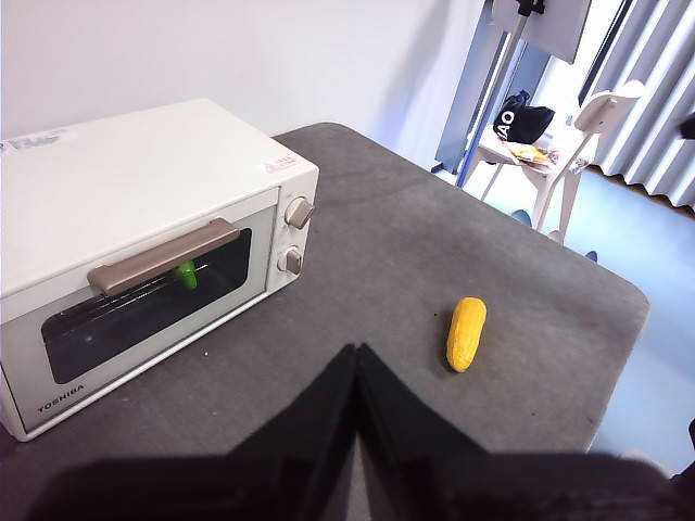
What depth does the camera see the yellow elongated vegetable at (467, 333) at in centimeters? Tell me briefly.
About 65.8cm from the camera.

What distance is point (402, 112) from the camera at in centimeters? Tell me briefly.
That's 150.6cm.

Guess how far point (411, 275) is from the lens. Answer in centimeters. Tell me briefly.
It's about 79.5cm away.

How far is it from point (380, 456) over to the yellow elongated vegetable at (467, 333) in centimeters? Tell me briefly.
approx 59.1cm

What's the camera's distance to point (89, 71) in centimeters? Tell me briefly.
It's about 68.2cm away.

